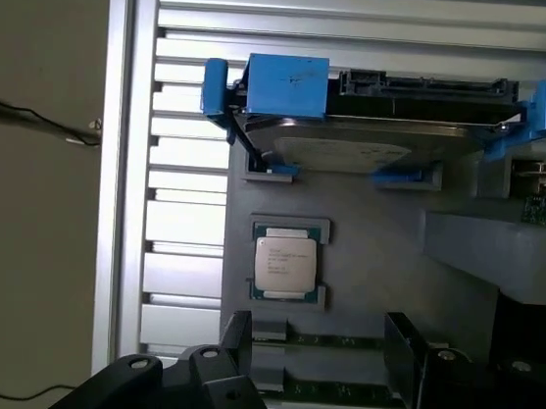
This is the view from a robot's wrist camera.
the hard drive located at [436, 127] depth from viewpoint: 12.9 cm
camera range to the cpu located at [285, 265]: 26.3 cm
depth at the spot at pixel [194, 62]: 28.8 cm
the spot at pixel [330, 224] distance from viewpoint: 27.4 cm
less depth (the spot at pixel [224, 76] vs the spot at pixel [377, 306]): the spot at pixel [224, 76]
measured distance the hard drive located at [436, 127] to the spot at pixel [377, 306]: 17.7 cm
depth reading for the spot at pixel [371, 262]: 27.3 cm
